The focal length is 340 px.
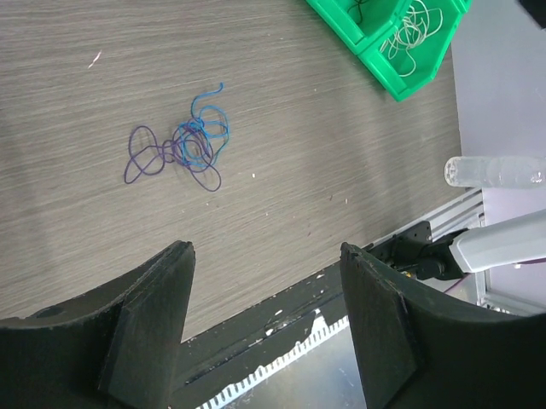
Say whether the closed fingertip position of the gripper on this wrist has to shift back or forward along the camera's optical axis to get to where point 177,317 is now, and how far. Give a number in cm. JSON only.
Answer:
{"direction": "back", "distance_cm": 2.8}

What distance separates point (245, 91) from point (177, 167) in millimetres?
144

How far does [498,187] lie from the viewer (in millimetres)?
645

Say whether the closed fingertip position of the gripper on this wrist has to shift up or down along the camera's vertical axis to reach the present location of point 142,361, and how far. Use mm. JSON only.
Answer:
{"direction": "down", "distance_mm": 23}

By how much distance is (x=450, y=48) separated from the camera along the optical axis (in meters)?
0.704

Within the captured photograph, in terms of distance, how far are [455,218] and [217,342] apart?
58.8 centimetres

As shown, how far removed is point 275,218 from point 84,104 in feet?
0.956

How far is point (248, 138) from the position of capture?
0.479m

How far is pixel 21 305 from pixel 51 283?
0.035 metres

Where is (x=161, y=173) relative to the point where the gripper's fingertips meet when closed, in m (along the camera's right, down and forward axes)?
(-0.139, -0.060, 0.275)

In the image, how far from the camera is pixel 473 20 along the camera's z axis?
66.8 centimetres

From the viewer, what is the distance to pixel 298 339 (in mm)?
557

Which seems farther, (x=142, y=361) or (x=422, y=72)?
(x=422, y=72)

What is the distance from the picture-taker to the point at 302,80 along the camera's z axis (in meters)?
0.515

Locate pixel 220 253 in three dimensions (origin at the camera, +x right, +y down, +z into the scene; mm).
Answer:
(-76, 67, 475)

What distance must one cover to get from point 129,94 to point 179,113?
0.204ft

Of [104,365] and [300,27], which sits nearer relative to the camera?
[104,365]

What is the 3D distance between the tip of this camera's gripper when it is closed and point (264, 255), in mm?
367

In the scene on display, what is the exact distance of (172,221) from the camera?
43.7 cm

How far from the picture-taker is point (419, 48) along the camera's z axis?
59.3 centimetres

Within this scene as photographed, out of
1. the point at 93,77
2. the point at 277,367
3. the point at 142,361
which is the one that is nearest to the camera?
the point at 142,361

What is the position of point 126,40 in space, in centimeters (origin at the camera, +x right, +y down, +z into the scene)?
(-17.2, -19.4, 38.8)

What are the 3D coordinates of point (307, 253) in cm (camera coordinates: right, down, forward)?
(5.5, 7.8, 55.2)

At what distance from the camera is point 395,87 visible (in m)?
0.566

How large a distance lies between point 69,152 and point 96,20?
151mm

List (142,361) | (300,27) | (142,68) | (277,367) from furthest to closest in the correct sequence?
(277,367)
(300,27)
(142,68)
(142,361)

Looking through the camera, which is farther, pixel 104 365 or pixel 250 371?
pixel 250 371
